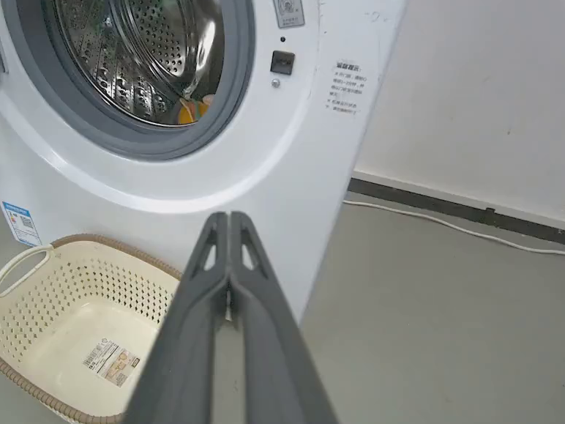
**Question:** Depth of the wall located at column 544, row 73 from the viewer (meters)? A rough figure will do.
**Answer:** 0.79 meters.

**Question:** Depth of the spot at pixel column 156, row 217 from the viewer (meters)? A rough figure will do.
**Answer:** 0.52 meters.

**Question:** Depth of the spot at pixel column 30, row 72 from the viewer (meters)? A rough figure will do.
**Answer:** 0.44 meters.

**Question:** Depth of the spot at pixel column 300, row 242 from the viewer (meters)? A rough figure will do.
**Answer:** 0.48 meters.

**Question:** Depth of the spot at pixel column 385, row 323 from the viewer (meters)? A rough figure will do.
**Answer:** 0.74 meters.

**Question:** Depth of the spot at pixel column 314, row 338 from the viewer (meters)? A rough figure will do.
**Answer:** 0.68 meters.

